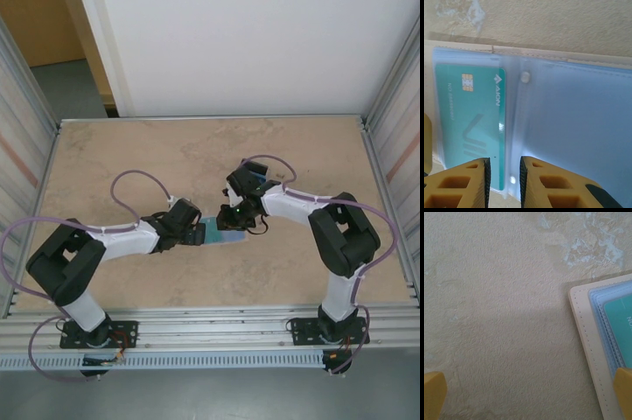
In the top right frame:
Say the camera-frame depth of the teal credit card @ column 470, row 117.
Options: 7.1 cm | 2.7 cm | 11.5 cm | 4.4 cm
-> 11.5 cm
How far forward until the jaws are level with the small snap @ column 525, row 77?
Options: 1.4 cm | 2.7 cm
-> 2.7 cm
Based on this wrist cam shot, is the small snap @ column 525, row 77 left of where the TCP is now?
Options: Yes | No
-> No
